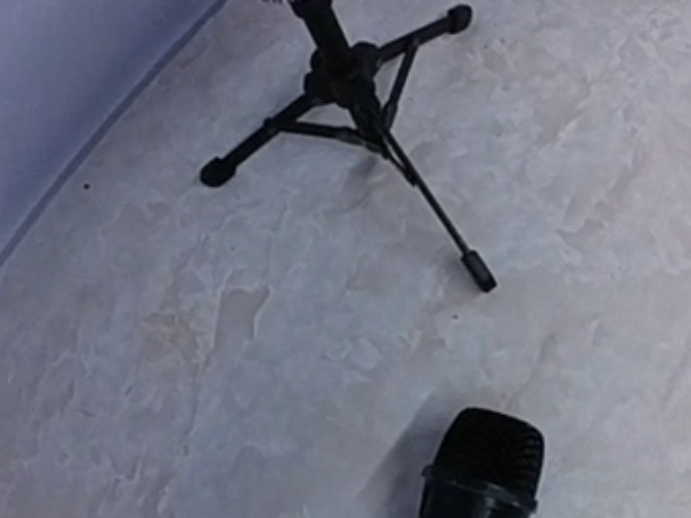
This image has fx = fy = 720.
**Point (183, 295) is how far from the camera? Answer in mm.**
410mm

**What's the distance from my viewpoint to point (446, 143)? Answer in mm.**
400mm

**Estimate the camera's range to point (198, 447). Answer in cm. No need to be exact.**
37cm

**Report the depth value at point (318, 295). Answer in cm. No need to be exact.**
38cm

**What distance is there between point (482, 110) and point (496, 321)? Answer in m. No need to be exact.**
0.13m

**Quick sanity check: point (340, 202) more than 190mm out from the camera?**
yes

